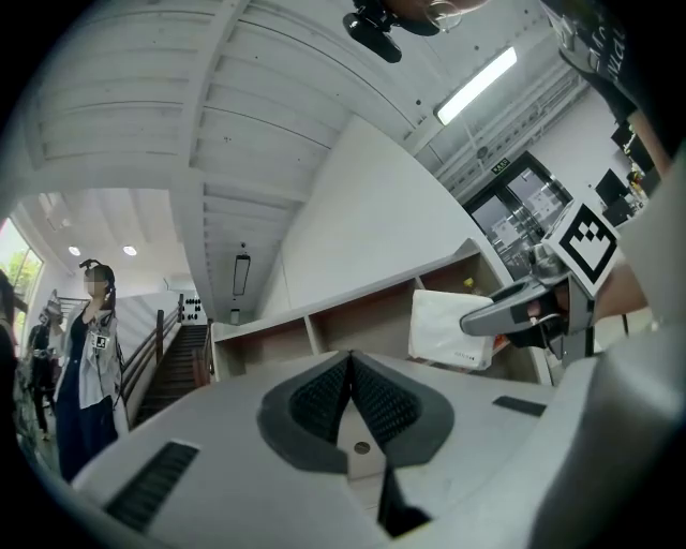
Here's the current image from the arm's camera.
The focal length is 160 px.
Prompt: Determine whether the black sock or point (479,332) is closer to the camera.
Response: There isn't a black sock in this view.

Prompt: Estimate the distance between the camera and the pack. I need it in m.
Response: The pack sits about 0.17m away.

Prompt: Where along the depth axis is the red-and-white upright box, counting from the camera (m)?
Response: The camera can't see the red-and-white upright box from here.

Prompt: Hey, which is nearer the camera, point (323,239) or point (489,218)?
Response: Closer: point (323,239)

